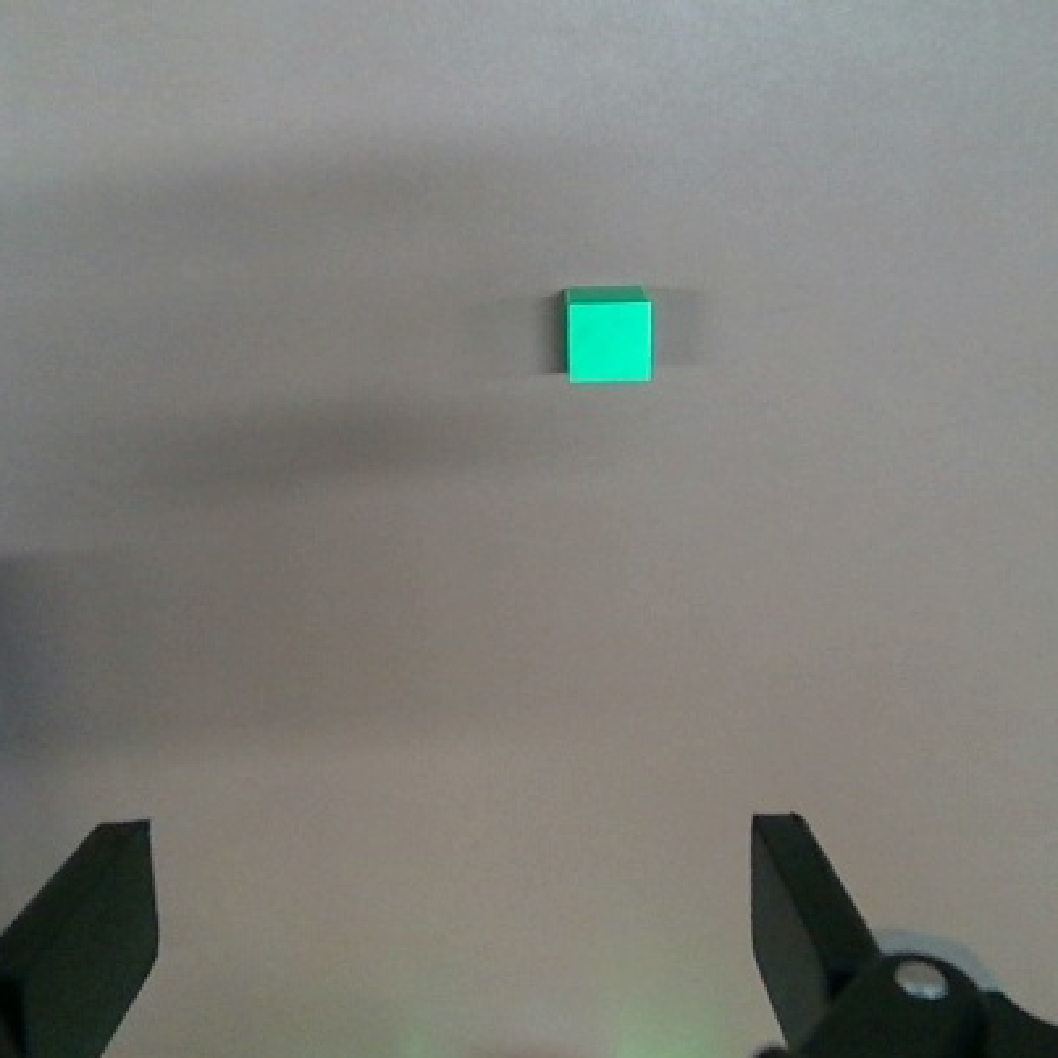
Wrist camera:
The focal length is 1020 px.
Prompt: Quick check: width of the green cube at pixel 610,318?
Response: To grasp the green cube at pixel 610,318, the gripper must open about 1.4 inches.

